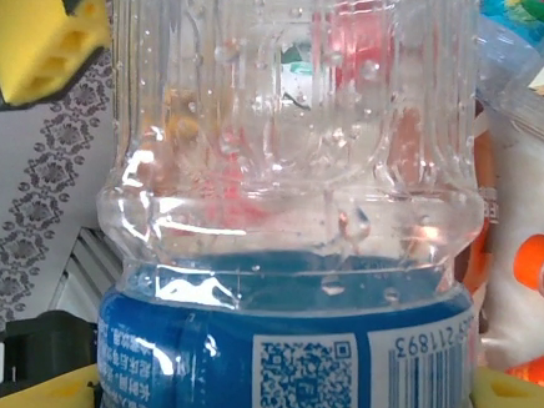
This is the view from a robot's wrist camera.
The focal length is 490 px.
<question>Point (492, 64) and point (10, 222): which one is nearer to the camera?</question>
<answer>Point (492, 64)</answer>
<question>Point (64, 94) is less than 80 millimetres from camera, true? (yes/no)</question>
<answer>No</answer>
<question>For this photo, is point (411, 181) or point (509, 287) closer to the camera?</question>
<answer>Point (411, 181)</answer>
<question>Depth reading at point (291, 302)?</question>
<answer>65 millimetres</answer>
